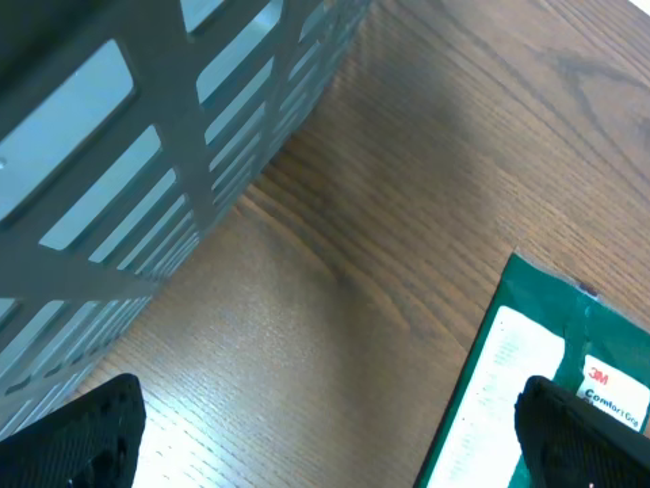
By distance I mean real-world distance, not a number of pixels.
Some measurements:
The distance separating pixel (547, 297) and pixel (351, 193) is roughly 15.9 cm.
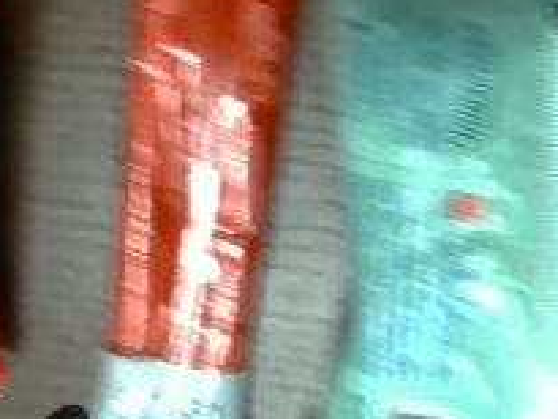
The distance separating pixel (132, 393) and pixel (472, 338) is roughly 7.7 cm.
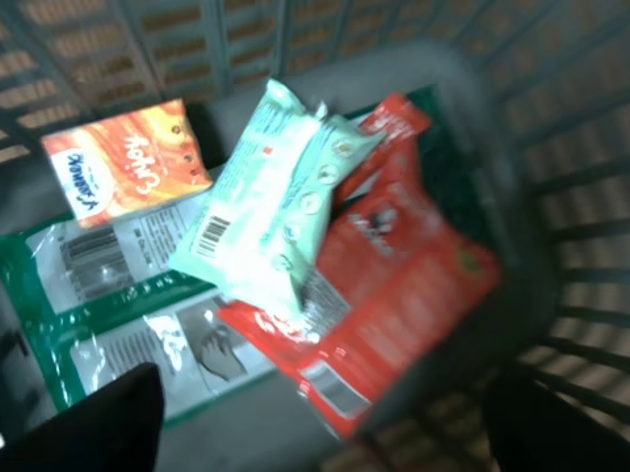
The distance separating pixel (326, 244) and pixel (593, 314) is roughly 18.4 cm.
